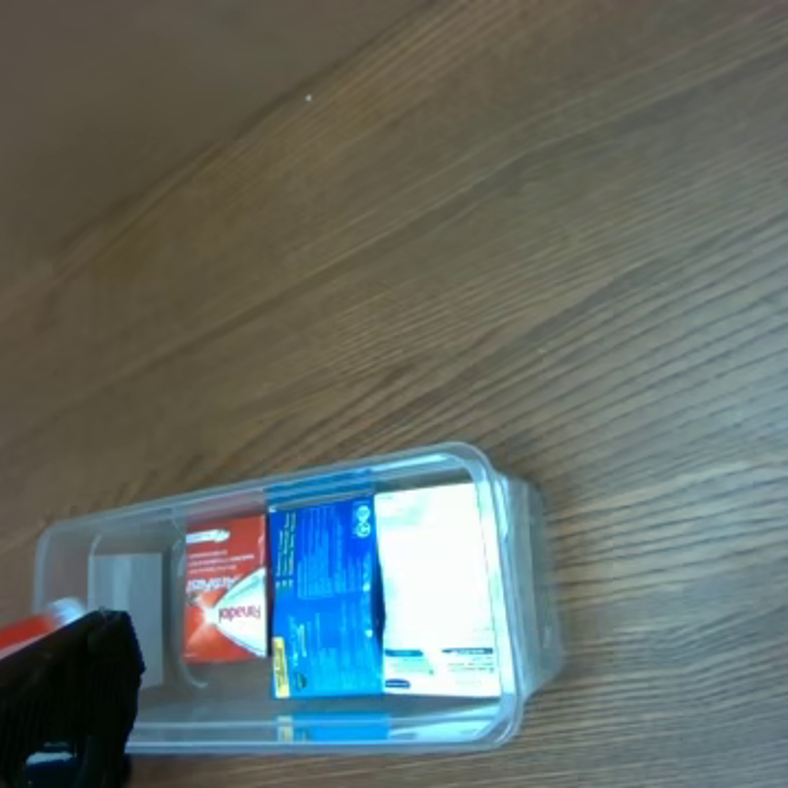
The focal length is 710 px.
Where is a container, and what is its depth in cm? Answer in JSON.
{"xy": [452, 729], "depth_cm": 34.4}
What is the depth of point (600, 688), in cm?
37.6
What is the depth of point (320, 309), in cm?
50.5
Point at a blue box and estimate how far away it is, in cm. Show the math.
Pixel: (325, 565)
Endpoints: (324, 505), (328, 697)
Size in the image = √((328 − 324)² + (697 − 505)²) = 192 px
Real size ≈ 11.0 cm
Depth = focal length × real size / size in the image = 710 × 11.0 / 192 = 40.7 cm
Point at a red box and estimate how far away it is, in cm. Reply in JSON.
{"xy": [226, 578], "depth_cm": 45.9}
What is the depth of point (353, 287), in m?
0.495
